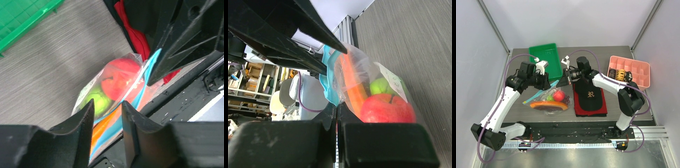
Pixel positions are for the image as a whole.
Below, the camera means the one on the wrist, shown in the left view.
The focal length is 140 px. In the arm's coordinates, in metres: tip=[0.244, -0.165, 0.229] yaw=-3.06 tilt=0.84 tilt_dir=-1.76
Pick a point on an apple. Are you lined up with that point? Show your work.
Apple: pixel (122, 76)
Going straight down, the gripper lands at: (91, 89)
Error right in the picture ≈ 0.042 m
Error up in the picture ≈ 0.027 m
Picture right, in the arm's axes = (cos(yaw), sin(yaw)) = (cos(-3.06), sin(-3.06)) = (-0.997, -0.082)
Picture up, in the arm's axes = (-sin(yaw), cos(yaw)) = (0.082, -0.997)
Move = error right × picture right + error up × picture up = 0.042 × (-0.997, -0.082) + 0.027 × (0.082, -0.997) = (-0.040, -0.030) m
New position = tip + move = (0.244, -0.165) + (-0.040, -0.030) = (0.204, -0.195) m
Length of the move = √((-0.040)² + (-0.030)²) = 0.050 m
Lined up (within 0.02 m)? 0.050 ≥ 0.02, so no
